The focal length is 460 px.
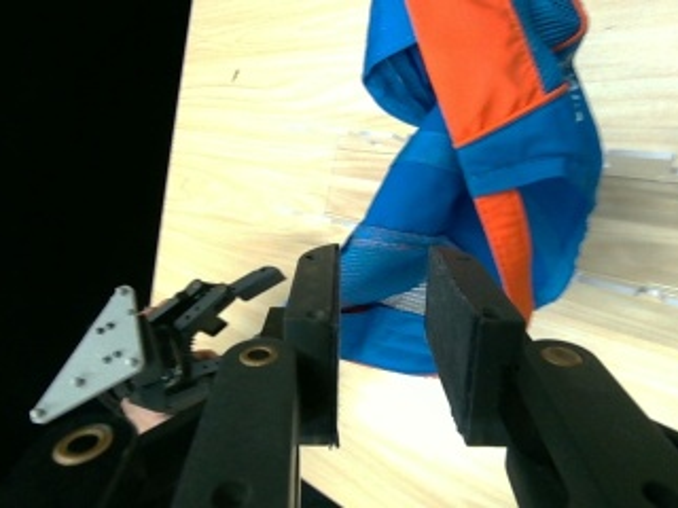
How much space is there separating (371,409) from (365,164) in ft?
0.682

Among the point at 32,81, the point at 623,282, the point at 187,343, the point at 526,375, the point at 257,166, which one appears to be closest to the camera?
the point at 526,375

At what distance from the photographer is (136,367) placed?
11.23 inches

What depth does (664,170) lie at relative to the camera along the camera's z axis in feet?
0.840

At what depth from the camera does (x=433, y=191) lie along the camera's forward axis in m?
0.188

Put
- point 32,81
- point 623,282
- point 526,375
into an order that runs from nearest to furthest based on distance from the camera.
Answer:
point 526,375 → point 623,282 → point 32,81

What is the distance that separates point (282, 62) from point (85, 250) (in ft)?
1.910

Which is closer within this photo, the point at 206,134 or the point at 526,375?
the point at 526,375

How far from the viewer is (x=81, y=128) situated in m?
0.766

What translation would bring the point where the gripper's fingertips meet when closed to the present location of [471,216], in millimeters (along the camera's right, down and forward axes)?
(48, -23, 90)

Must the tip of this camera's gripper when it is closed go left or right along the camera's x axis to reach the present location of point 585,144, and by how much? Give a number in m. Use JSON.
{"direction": "right", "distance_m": 0.078}

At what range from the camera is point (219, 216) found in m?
0.520

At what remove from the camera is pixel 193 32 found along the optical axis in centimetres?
55.8

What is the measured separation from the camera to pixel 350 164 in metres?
0.403

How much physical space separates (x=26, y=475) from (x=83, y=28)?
2.825 feet

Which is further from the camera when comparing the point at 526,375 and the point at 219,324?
the point at 219,324

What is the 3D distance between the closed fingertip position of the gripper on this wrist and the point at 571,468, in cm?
6.5

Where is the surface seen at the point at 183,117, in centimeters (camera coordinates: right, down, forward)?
(-19.2, -16.9, 57.0)

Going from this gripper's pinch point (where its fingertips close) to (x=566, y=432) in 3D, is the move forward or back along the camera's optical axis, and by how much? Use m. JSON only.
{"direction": "back", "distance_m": 0.058}

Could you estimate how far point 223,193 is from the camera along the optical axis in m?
0.517

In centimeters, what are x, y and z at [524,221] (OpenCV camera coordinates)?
(6.8, -1.2, 16.7)

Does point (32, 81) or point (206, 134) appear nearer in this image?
point (206, 134)

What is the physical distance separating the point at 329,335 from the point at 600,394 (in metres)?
0.039

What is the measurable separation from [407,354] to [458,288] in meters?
0.156

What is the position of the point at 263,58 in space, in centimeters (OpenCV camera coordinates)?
(-7.8, -20.4, 47.9)

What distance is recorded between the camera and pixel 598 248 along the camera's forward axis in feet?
0.916

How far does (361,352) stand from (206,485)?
7.82 inches
